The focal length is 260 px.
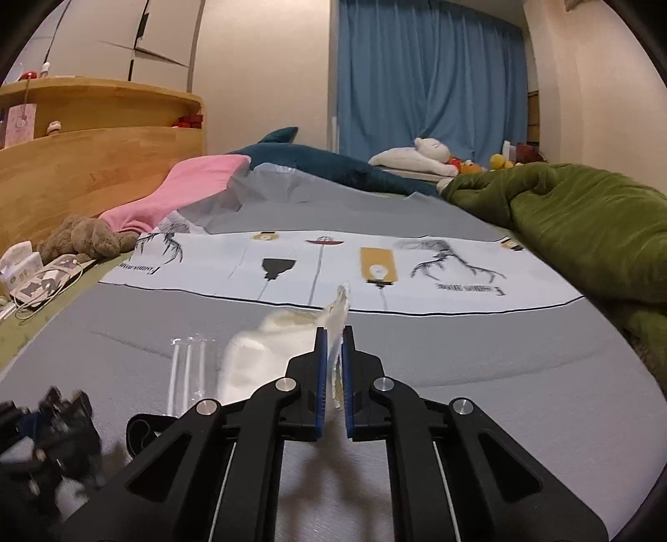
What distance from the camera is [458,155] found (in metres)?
1.488

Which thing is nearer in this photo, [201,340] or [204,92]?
[201,340]

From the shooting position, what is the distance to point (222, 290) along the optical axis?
13.10 inches

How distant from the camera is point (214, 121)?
1.093 meters

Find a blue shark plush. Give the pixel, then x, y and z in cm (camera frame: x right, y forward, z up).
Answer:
(325, 163), at (-3.4, 102.4, 47.2)

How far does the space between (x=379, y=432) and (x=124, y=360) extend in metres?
0.272

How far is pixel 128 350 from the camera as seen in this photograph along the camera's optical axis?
0.206m

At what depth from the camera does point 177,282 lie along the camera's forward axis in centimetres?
34.7

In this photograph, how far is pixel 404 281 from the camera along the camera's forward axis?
381 millimetres

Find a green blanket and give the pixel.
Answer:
(584, 233)

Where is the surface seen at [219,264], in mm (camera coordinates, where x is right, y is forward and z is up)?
(-194, 403, 16)

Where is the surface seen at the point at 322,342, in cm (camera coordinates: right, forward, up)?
(-0.5, 10.5, -2.9)

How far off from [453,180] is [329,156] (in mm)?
550

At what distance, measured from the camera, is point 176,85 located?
2.921 feet

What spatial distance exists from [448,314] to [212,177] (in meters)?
0.884

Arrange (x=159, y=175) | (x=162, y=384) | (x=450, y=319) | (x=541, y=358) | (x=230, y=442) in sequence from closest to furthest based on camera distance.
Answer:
(x=230, y=442) → (x=162, y=384) → (x=541, y=358) → (x=450, y=319) → (x=159, y=175)

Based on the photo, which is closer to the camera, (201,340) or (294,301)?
(201,340)

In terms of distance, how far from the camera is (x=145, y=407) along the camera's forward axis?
0.151m

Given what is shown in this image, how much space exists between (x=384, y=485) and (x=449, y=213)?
0.832 metres

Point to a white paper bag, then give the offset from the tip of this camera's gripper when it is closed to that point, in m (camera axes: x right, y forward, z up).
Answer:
(267, 355), offset (-0.056, 0.068, -0.030)

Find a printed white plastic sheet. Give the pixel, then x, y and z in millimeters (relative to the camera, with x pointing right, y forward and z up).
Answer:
(333, 267), at (0, 408, 11)
